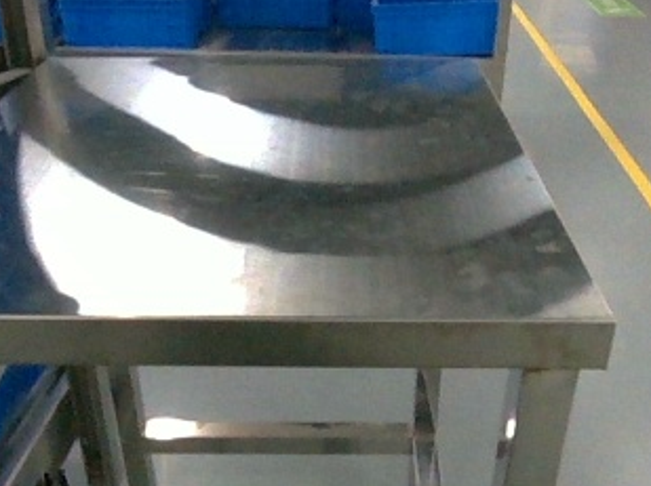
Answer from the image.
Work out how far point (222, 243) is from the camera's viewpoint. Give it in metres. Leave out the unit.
0.633
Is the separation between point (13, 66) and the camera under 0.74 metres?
No.
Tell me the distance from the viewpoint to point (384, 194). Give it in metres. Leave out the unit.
0.717
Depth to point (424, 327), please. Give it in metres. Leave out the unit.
0.531
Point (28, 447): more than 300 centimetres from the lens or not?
No.
